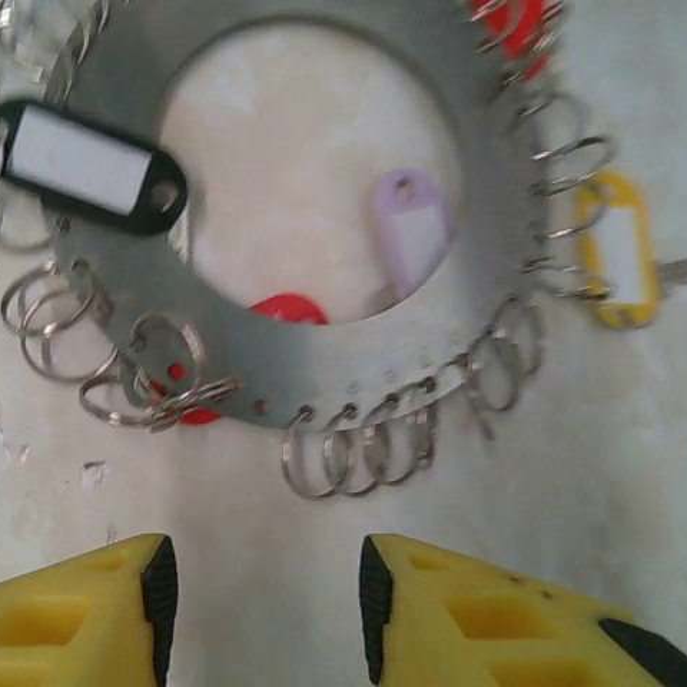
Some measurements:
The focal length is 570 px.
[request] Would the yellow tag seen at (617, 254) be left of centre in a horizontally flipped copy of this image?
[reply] yes
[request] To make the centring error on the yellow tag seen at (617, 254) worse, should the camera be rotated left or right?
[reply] left
